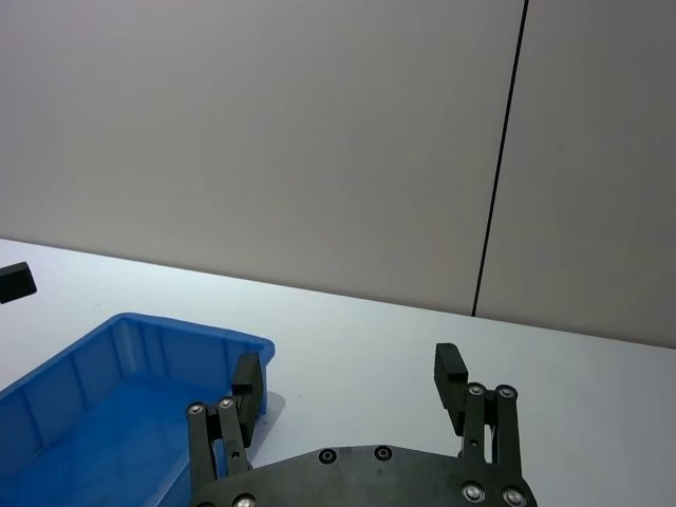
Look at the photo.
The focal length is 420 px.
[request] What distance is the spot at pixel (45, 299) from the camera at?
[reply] Maybe 57.9 centimeters.
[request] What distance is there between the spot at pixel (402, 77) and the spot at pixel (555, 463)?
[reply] 42.6 centimeters or so.
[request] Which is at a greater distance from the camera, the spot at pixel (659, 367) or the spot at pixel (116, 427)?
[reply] I think the spot at pixel (659, 367).
